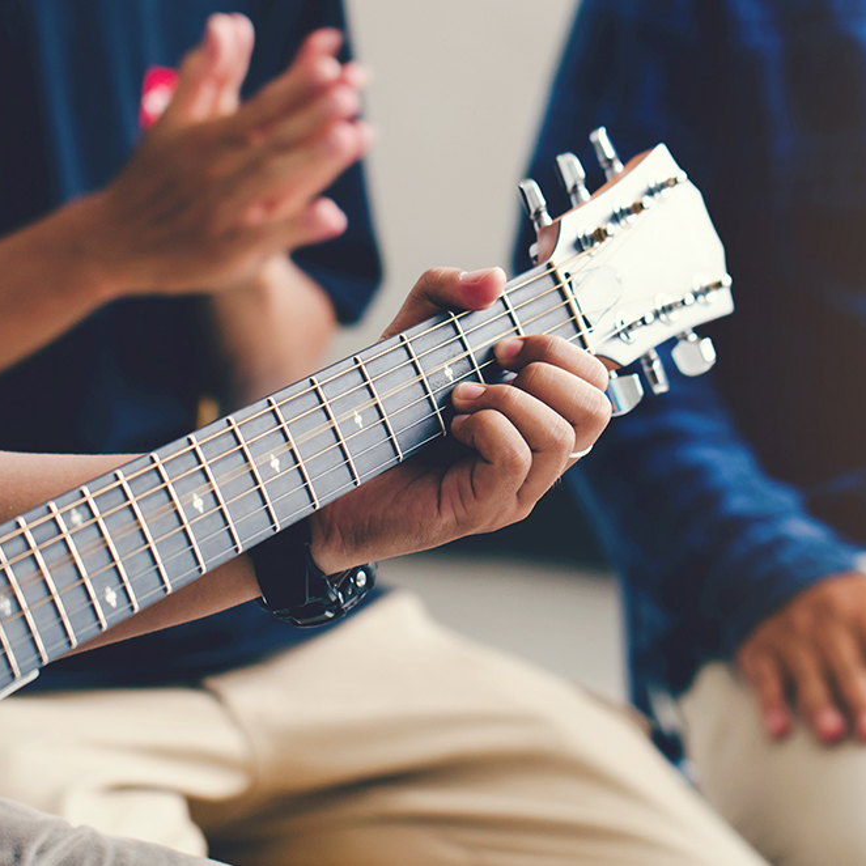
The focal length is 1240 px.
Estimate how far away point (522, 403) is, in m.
0.694
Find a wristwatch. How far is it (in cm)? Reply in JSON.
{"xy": [305, 580], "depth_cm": 76.1}
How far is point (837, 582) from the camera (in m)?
1.106
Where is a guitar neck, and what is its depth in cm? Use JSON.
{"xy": [199, 497], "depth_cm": 66.6}
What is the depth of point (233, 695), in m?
1.022
